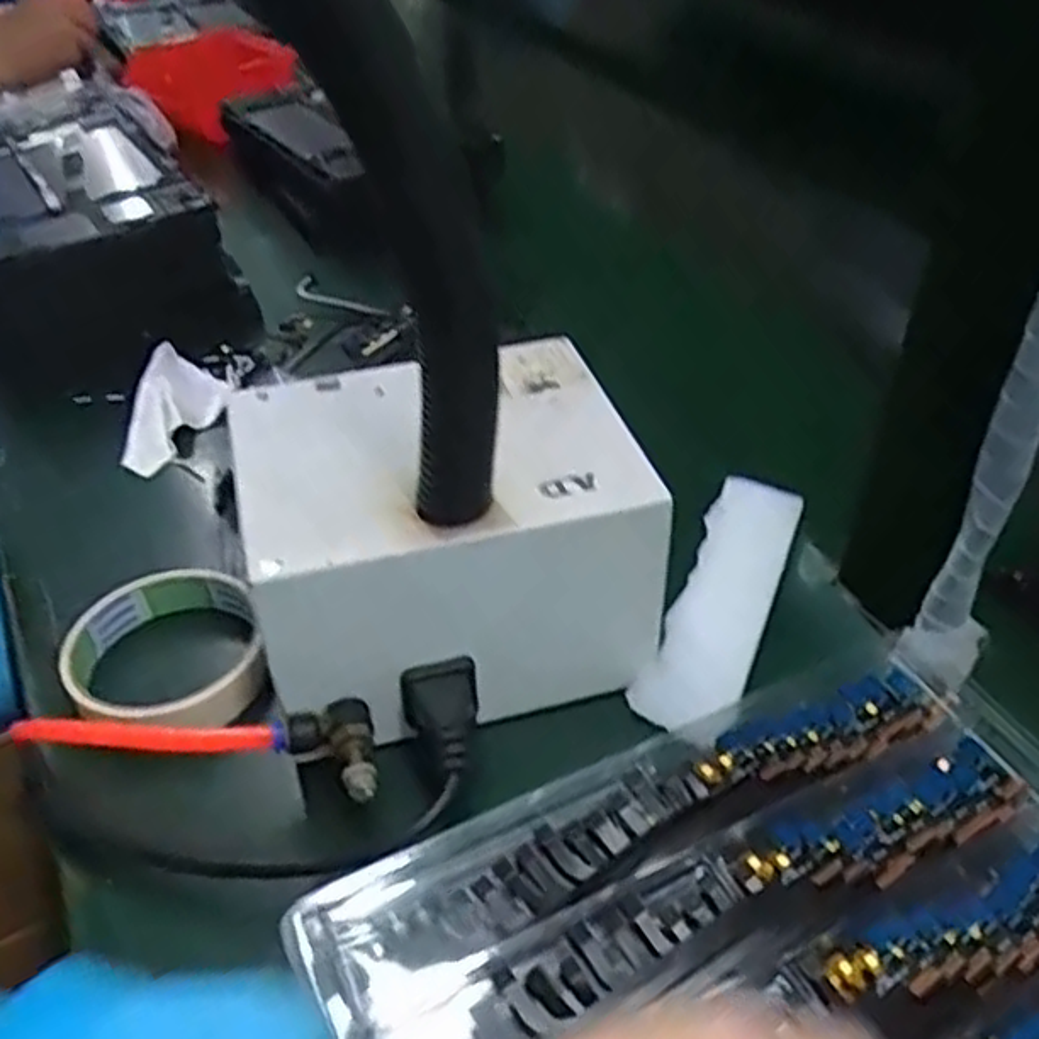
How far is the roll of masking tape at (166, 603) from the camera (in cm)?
43.3
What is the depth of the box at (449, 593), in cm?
42.3
